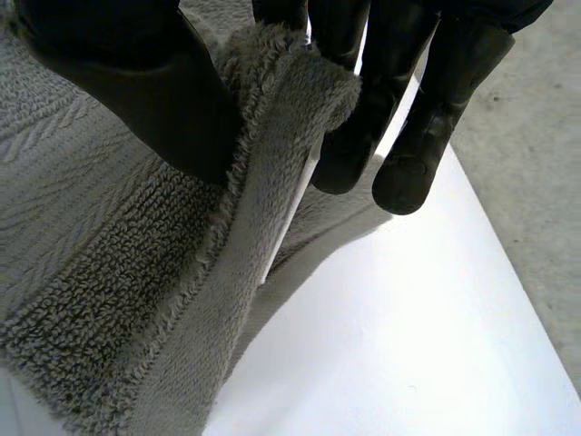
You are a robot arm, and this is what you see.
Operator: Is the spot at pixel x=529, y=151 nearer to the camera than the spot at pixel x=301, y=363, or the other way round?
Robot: the spot at pixel x=301, y=363
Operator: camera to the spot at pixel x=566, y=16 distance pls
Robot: 41.8 centimeters
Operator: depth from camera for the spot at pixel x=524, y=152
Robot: 46.8 centimeters
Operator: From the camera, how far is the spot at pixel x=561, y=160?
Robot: 44.4 centimeters
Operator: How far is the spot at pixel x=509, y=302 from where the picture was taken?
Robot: 43.7 centimeters
